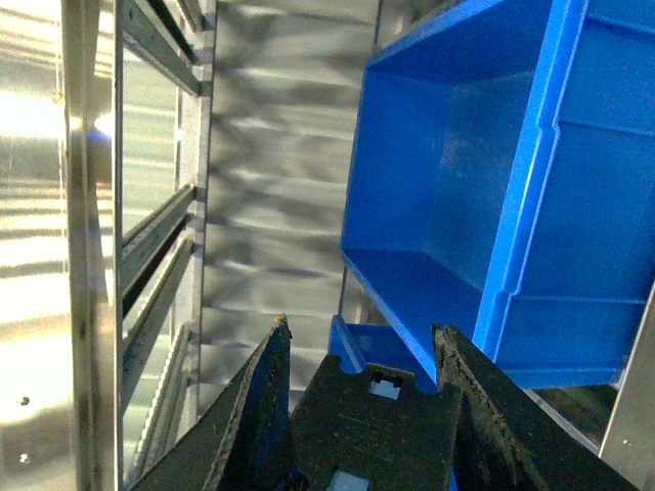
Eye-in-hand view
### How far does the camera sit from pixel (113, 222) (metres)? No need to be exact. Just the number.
0.33

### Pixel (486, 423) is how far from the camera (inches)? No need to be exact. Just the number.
3

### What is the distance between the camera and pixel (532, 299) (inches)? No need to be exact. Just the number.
12

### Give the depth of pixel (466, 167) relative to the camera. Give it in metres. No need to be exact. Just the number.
0.64

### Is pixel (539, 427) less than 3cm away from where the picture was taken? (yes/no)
No

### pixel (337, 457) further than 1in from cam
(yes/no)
Yes

